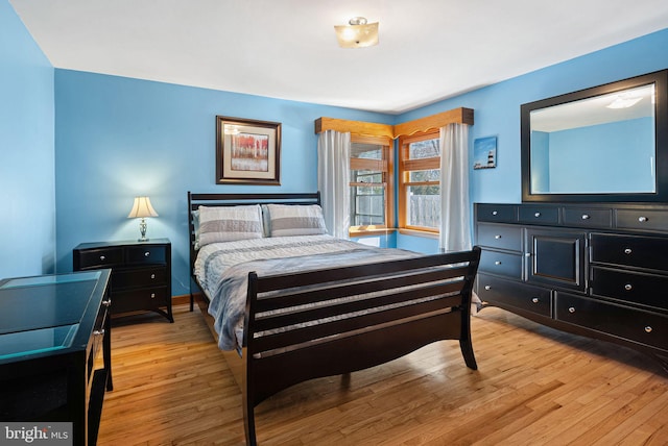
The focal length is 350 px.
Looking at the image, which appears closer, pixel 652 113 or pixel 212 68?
pixel 652 113

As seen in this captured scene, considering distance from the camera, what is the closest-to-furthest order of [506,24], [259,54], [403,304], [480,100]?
[403,304], [506,24], [259,54], [480,100]

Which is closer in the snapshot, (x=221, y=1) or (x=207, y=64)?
(x=221, y=1)

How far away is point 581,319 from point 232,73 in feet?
12.6

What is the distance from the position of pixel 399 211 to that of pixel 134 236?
3580 mm

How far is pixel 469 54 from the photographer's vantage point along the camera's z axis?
314 centimetres

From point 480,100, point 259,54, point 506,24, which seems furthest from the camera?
point 480,100

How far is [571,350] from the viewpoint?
277 cm

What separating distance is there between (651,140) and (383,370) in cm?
273

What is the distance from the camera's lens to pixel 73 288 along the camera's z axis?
1722 mm

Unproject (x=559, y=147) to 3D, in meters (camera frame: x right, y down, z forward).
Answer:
(2.14, -0.72, 3.33)

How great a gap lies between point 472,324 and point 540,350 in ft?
2.17

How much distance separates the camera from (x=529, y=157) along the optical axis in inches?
140

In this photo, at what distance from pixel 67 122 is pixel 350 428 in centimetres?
379

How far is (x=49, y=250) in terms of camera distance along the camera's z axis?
10.6 feet

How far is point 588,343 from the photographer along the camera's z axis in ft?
9.53

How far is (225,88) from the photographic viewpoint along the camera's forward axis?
13.3ft

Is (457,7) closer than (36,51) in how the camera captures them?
Yes

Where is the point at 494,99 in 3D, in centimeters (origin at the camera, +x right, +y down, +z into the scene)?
(180, -139, 396)

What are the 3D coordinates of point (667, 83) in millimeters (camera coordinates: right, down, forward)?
(2476, -1034, 2609)

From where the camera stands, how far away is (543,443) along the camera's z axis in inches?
67.5

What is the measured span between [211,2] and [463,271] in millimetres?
2438

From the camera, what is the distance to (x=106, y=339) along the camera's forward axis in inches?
86.2
